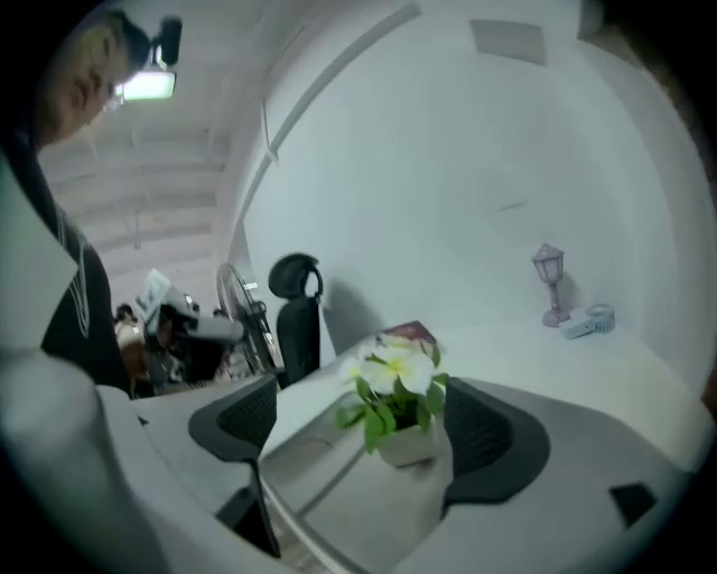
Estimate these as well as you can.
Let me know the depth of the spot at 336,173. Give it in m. 0.681 m.
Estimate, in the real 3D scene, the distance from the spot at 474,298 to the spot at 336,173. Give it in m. 0.749 m.
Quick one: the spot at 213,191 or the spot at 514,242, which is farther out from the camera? The spot at 213,191.
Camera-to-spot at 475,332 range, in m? 0.417 m.
